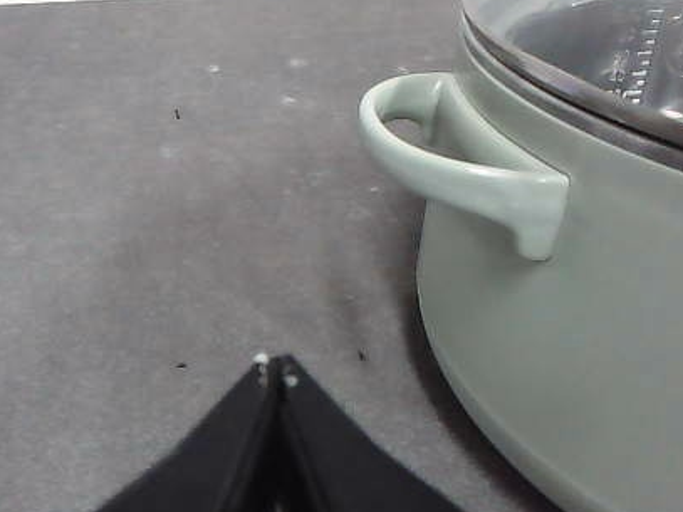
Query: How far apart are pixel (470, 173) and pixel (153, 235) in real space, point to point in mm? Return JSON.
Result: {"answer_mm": 219}
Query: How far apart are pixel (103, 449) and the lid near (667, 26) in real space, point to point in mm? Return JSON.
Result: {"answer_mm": 273}
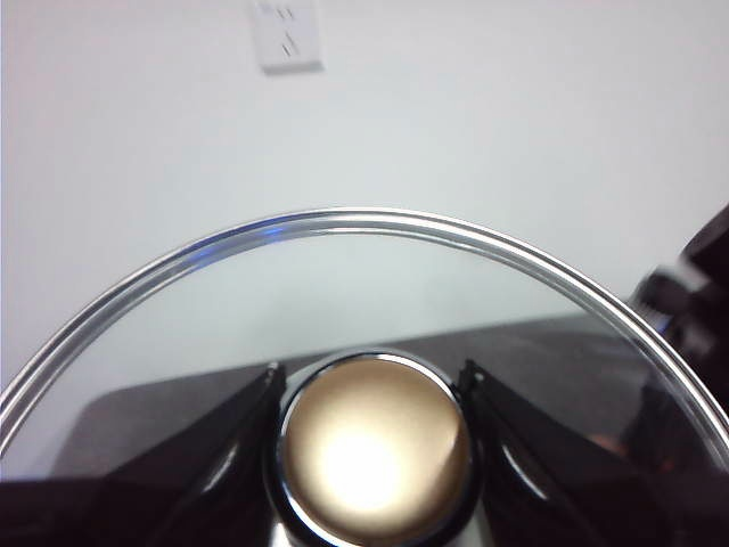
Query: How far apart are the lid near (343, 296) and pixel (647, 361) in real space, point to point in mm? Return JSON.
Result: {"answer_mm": 568}
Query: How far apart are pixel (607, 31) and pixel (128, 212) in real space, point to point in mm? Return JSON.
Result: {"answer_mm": 684}
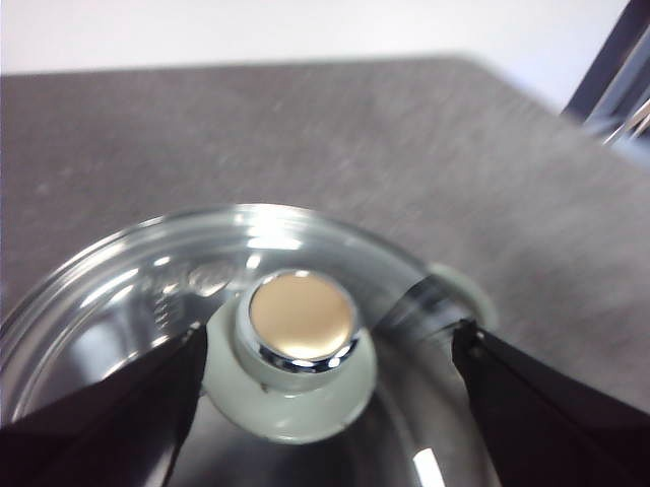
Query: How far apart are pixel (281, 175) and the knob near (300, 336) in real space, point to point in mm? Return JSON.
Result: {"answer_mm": 391}
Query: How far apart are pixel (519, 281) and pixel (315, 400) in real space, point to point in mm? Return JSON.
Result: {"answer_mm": 389}
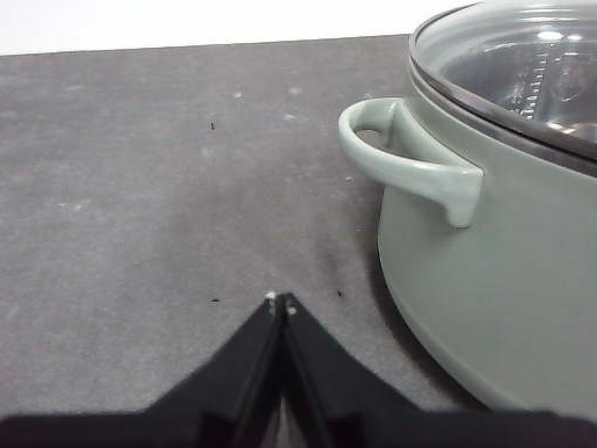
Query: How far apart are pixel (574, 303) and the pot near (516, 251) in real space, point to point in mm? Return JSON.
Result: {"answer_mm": 24}
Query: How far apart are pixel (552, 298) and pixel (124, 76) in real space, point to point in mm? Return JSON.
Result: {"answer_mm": 549}
